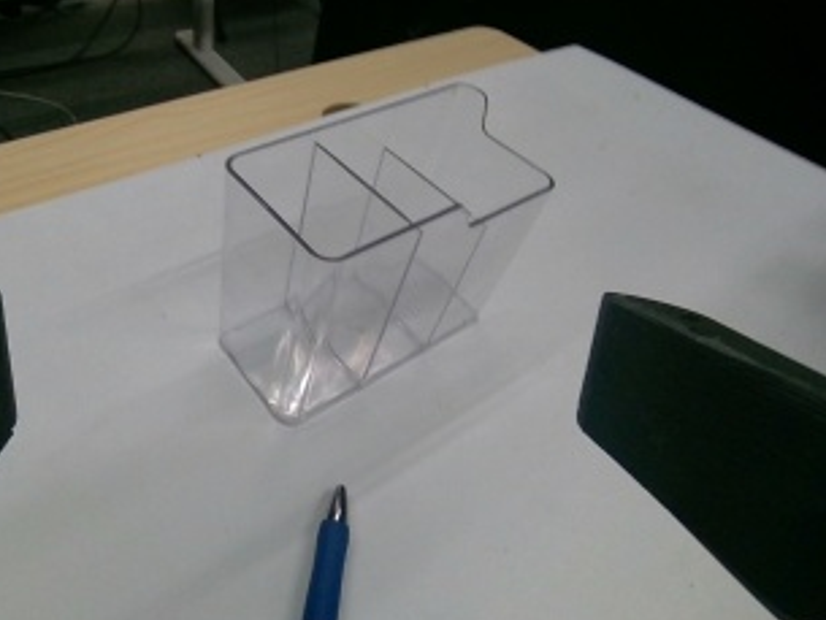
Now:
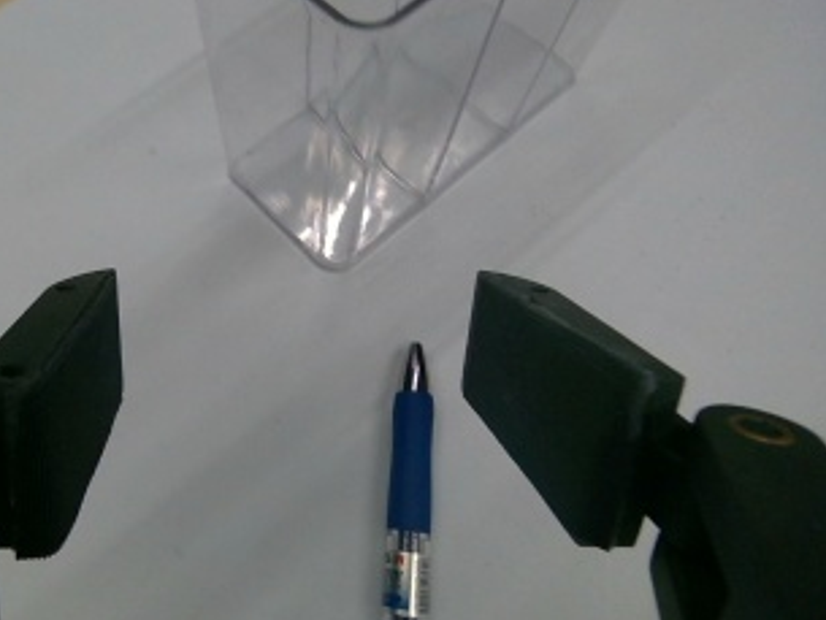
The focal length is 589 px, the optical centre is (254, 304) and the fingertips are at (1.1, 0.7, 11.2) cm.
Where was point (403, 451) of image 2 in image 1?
[321, 566]
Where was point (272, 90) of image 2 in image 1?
[260, 288]
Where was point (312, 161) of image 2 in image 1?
[282, 342]
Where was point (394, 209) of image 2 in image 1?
[337, 387]
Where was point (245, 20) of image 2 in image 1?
[252, 241]
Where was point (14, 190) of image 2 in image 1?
[49, 327]
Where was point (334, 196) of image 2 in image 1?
[294, 370]
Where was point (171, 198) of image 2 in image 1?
[171, 353]
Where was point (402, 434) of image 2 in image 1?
[322, 553]
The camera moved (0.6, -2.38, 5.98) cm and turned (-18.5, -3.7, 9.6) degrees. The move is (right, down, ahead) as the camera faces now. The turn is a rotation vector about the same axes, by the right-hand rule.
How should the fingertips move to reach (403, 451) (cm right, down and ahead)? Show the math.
Same point in image 1: (321, 566)
Lens distortion: small
Corrected for the turn = (321, 566) rotated by (18.5, 3.7, -9.6) degrees = (378, 346)
Parallax in y = 346 - 451 = -105 px
Pixels from centre = 346 - 304 = 42 px
Depth = (focal length * move down - pixels from centre * move ahead) / parallax = (589 * (-2.38) - 42 * 5.98) / (-105) = (-1401.82 - 251.16) / (-105) = -1652.98 / (-105) = 15.7 cm
Right of the camera = (x - centre x) * depth / focal length = (403 - 254) * 15.7 / 589 = 4.0 cm
Down from the camera = (y - centre y) * depth / focal length = (451 - 304) * 15.7 / 589 = 3.9 cm
From the fingertips = (right, down, depth) - fingertips = (4.0, 3.9, 15.7) - (1.1, 0.7, 11.2) = (2.9, 3.2, 4.5) cm
Is that point where the fingertips would close? no
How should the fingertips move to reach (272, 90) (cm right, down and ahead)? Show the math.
Same point in image 1: (260, 288)
Lens distortion: small, but there's too little parallax to triangulate reliably
Depth ≈ 14.7 cm
Right of the camera = (x - centre x) * depth / focal length = (272 - 254) * 14.7 / 589 = 0.4 cm
Down from the camera = (y - centre y) * depth / focal length = (90 - 304) * 14.7 / 589 = -5.3 cm
From the fingertips = (right, down, depth) - fingertips = (0.4, -5.3, 14.7) - (1.1, 0.7, 11.2) = (-0.7, -6.0, 3.5) cm
Is that point where the fingertips would close? no
